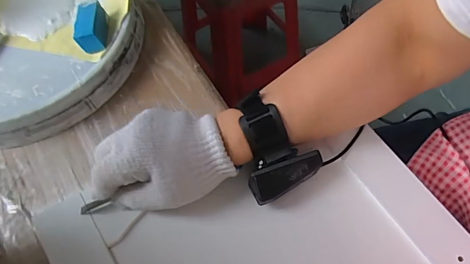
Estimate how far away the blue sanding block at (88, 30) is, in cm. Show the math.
Opposite edges: (90, 2), (90, 54)
True size ≈ 6.0 cm
Size in pixels = 54 - 2 = 52 px
Focal length ≈ 360 px
Depth = focal length * true size / size in pixels = 360 * 6.0 / 52 = 41.5 cm
